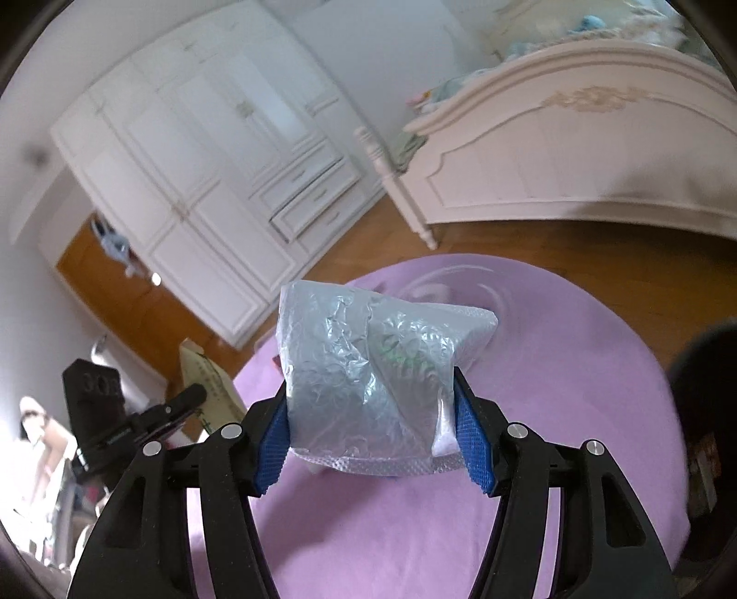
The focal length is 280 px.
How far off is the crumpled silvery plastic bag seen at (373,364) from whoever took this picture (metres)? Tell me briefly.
0.11 m, roughly.
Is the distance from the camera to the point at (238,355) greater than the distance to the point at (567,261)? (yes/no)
yes
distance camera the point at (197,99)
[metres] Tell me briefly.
It's 1.42 m away.
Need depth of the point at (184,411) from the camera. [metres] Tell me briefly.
Maybe 0.19 m.
